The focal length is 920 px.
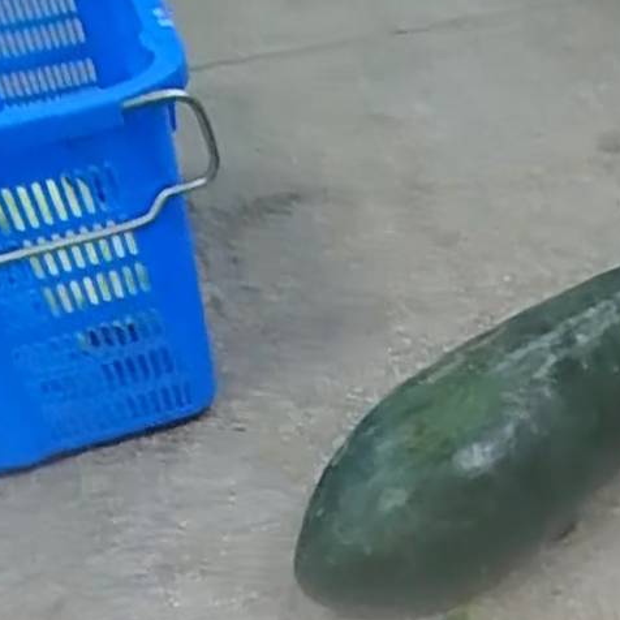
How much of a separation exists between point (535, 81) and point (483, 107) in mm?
100

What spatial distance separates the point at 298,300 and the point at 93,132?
390mm

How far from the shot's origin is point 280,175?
125.2 centimetres

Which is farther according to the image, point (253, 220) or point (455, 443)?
point (253, 220)

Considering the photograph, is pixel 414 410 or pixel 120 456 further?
pixel 120 456

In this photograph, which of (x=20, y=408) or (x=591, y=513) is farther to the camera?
(x=20, y=408)

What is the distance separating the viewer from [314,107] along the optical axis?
1348 millimetres

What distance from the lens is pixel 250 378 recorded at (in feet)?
3.145

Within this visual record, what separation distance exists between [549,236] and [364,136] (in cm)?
31.8

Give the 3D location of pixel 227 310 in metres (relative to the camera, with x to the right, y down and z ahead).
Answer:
(-0.091, 0.002, 1.042)

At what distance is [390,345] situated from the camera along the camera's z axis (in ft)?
3.223

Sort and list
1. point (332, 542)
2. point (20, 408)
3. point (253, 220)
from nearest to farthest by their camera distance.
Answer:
point (332, 542)
point (20, 408)
point (253, 220)

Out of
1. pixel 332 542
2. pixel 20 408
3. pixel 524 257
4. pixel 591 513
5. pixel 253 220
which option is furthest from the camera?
pixel 253 220

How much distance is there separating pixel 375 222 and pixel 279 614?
0.534 metres

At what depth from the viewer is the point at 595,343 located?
2.393 feet

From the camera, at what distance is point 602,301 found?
2.543ft

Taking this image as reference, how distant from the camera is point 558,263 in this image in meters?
1.043

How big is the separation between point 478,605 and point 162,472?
0.330 metres

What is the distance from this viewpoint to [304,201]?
47.46 inches

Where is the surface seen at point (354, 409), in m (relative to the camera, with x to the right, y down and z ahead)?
(0.046, 0.100, 0.916)

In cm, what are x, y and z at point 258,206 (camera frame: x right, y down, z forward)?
(-6.4, -13.2, 120.8)

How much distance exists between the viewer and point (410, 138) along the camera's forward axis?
122.0cm

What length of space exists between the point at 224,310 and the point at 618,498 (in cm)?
47.5
